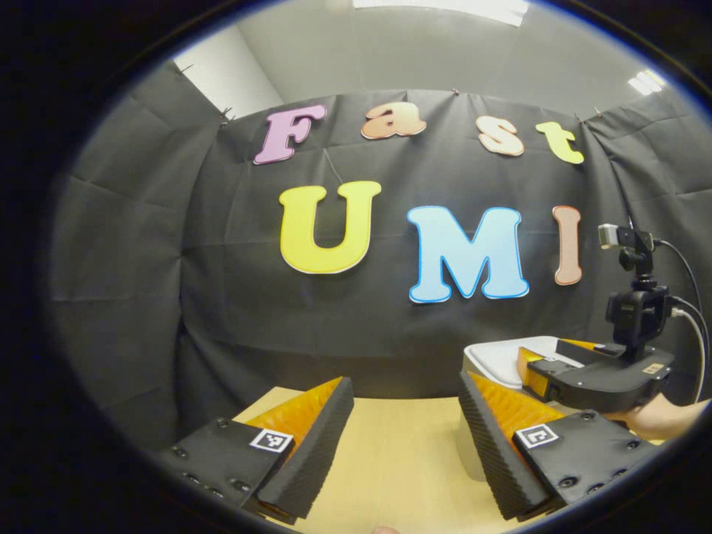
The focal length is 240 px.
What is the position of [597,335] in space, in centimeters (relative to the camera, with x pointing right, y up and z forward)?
(100.0, -33.2, 56.5)

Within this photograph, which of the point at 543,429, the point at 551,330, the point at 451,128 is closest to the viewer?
the point at 543,429

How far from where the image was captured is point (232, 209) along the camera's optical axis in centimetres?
86.6

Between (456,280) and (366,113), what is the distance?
0.879 meters

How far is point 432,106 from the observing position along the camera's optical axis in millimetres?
789

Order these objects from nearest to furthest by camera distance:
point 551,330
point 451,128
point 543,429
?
1. point 543,429
2. point 551,330
3. point 451,128

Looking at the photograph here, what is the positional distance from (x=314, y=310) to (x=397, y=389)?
407 millimetres

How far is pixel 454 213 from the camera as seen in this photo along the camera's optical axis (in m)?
0.720

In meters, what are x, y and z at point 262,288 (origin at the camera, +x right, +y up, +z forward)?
(-0.329, -0.083, 0.786)

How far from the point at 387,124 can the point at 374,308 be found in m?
0.829

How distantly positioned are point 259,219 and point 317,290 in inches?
15.22

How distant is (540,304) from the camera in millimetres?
635

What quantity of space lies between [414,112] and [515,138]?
0.464 meters

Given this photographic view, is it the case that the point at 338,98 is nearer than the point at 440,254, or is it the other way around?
the point at 440,254

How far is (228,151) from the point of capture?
94.0cm

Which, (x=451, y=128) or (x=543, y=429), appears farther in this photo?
(x=451, y=128)

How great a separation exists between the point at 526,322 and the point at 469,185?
58.8 cm

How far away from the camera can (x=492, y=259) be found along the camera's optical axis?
0.669 metres

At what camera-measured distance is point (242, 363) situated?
30.88 inches

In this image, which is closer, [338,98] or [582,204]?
[582,204]

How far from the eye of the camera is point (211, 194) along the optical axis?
908 millimetres

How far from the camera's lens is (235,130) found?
959 millimetres

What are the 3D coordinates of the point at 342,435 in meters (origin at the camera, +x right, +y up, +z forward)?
(-0.062, -0.490, 0.469)
